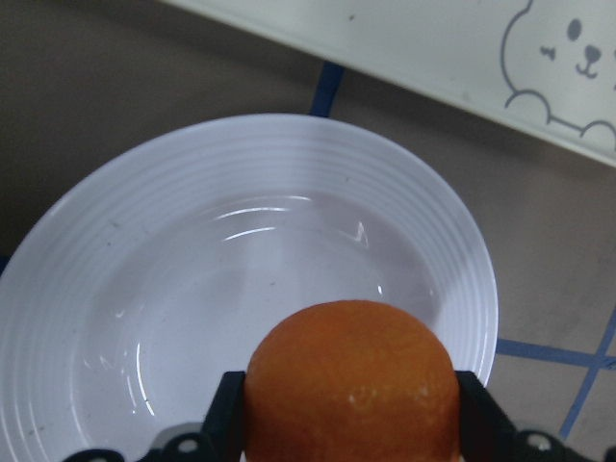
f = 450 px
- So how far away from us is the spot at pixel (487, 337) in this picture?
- 22.3 cm.
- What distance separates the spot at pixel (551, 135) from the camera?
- Somewhere near 24.3 cm.
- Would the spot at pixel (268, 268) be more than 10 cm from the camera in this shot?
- yep
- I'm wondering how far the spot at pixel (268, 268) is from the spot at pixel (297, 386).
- They're about 8.1 cm apart.
